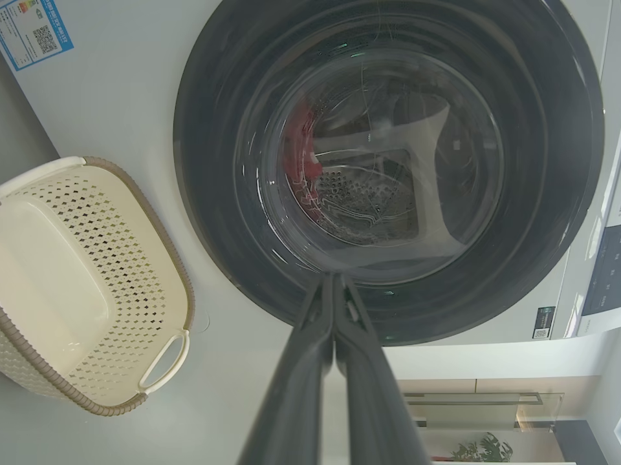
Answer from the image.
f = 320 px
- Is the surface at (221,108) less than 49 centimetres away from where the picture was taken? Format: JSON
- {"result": true}
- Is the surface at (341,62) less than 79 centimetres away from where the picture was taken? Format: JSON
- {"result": true}
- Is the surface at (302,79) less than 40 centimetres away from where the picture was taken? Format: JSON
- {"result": true}
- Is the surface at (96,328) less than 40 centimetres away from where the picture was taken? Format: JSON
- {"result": false}
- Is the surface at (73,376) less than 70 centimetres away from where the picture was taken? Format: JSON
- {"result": true}
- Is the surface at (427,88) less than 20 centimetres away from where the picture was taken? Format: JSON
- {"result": false}
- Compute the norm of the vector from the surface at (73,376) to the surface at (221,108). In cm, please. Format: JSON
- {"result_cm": 43.3}
